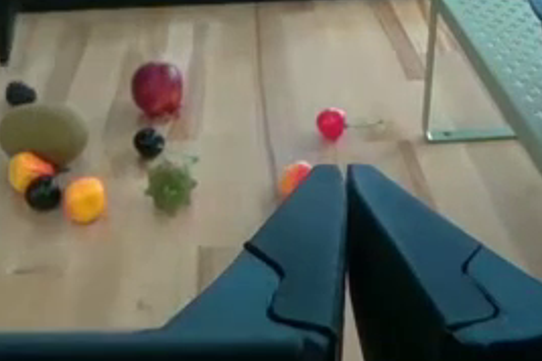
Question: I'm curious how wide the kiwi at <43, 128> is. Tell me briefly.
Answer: The span of the kiwi at <43, 128> from edge to edge is 1.5 in.

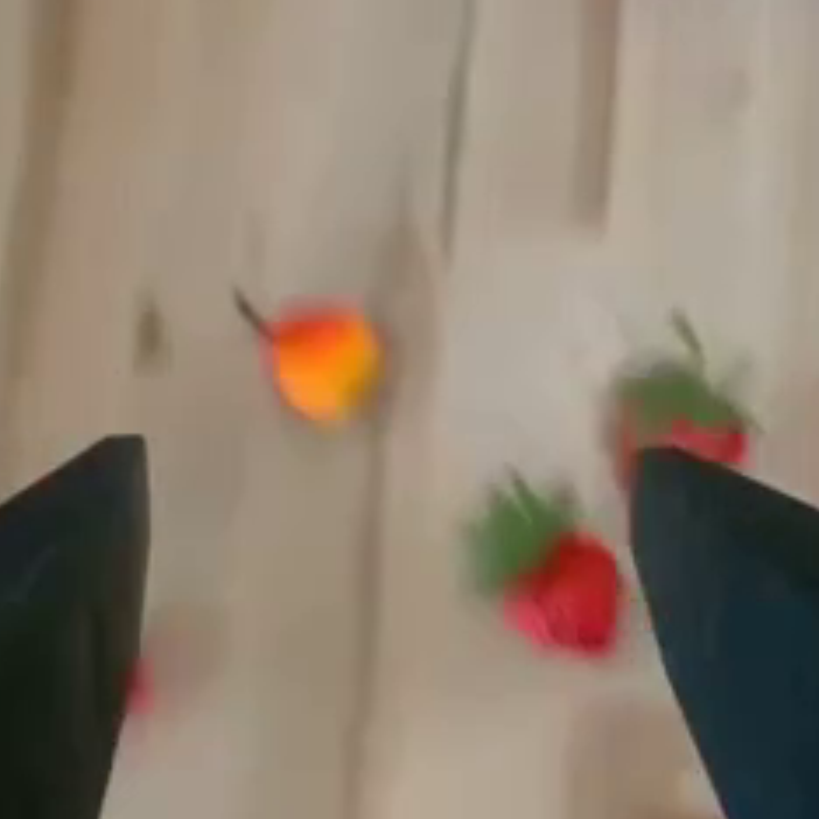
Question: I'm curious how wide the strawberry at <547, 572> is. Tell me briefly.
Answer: The span of the strawberry at <547, 572> from edge to edge is 1.3 in.

